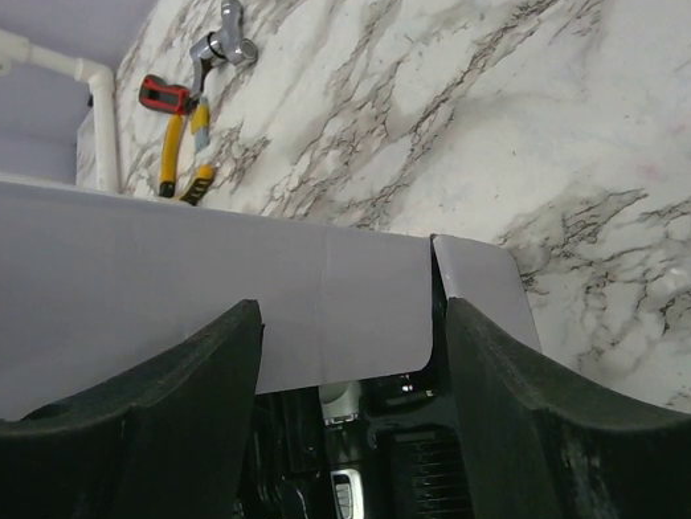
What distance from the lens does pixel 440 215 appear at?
0.30m

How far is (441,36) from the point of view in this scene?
31.1 centimetres

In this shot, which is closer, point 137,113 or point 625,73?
point 625,73

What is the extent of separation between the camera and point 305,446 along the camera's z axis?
0.30m

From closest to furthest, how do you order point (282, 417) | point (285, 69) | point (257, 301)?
point (257, 301), point (282, 417), point (285, 69)

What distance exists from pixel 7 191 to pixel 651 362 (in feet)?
0.75

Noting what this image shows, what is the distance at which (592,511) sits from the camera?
5.6 cm

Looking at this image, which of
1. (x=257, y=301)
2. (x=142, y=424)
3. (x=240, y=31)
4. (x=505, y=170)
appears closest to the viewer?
(x=142, y=424)

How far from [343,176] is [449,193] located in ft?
0.32

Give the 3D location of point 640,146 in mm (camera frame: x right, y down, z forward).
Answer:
(129, -50, 218)

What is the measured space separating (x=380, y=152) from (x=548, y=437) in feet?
0.97

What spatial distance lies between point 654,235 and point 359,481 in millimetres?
180

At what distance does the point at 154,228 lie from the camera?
138mm

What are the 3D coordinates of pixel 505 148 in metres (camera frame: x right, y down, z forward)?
(0.085, -0.059, 0.270)

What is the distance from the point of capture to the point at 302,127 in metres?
0.41

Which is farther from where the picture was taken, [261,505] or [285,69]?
[285,69]

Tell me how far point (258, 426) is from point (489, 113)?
0.23m

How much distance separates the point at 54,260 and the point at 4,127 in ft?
3.15

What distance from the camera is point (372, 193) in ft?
1.13

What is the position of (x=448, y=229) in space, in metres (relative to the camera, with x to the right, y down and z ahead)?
(0.059, -0.017, 0.294)

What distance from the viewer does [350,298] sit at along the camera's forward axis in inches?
7.29

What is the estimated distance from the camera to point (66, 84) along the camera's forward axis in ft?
2.70

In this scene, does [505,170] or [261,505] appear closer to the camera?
[505,170]
